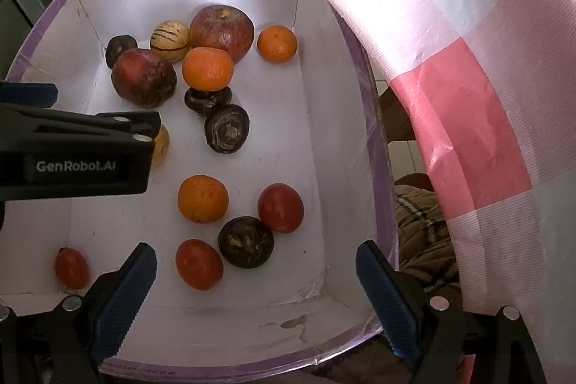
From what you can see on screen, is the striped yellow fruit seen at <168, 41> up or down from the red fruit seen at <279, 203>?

up

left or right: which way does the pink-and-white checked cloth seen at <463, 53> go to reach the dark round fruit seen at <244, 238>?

left

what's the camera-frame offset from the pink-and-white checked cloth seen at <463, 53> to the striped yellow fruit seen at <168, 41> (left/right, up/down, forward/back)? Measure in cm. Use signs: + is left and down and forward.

(16.1, -9.1, 18.1)

